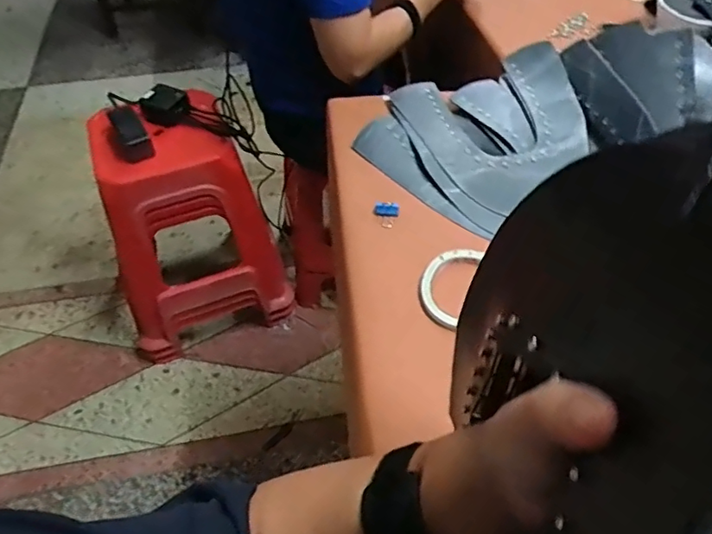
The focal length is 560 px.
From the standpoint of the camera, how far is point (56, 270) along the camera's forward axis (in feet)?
5.348

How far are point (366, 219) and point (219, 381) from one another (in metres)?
0.906

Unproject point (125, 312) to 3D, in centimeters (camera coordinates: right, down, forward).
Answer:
(-61.3, 12.1, 149.9)

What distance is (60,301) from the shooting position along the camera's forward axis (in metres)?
1.498

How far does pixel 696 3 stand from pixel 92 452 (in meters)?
1.403

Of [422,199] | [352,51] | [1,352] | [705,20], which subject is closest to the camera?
[422,199]

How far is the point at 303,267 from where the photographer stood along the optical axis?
152.1 centimetres

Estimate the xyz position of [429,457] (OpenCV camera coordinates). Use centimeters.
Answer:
(3.6, 9.4, 27.7)

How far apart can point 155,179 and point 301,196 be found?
430 millimetres

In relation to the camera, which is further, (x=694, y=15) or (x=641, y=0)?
(x=641, y=0)

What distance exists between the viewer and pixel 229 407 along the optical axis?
132.4 cm

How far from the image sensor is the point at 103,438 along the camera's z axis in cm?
126.5

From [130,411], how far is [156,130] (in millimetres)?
658

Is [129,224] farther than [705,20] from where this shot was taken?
Yes

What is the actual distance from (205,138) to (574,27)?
0.770 metres

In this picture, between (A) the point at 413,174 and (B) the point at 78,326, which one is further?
(B) the point at 78,326

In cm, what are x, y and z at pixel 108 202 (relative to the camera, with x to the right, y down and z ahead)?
(-52.1, -13.5, 118.4)

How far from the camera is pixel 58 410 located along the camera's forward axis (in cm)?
129.6

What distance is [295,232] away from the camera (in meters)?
1.537

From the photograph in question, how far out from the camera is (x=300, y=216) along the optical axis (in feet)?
4.975

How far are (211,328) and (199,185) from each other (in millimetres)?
420

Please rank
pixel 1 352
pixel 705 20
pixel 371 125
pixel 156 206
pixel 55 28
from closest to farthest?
1. pixel 371 125
2. pixel 705 20
3. pixel 156 206
4. pixel 1 352
5. pixel 55 28

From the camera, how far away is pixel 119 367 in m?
1.408
